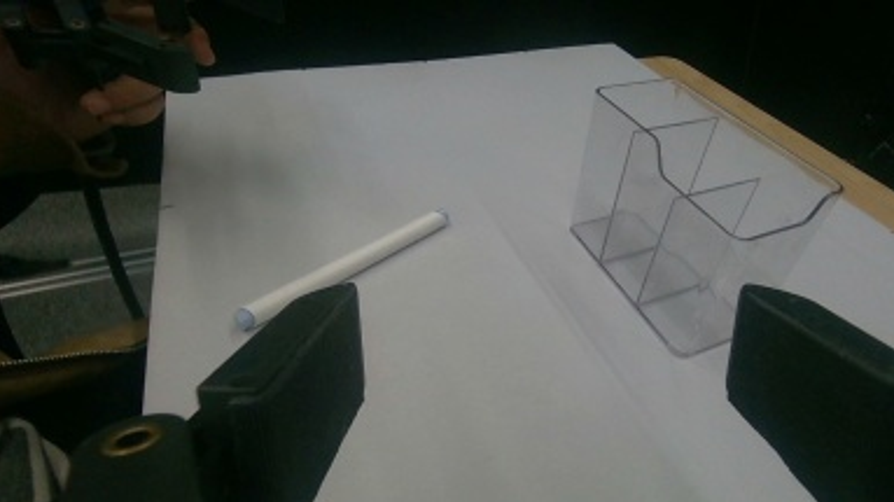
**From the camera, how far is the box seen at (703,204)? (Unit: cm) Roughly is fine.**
26 centimetres

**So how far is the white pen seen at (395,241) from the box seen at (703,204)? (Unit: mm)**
182 millimetres

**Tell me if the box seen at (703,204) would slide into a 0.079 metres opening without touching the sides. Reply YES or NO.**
NO

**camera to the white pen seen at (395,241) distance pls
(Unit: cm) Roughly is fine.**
32 centimetres

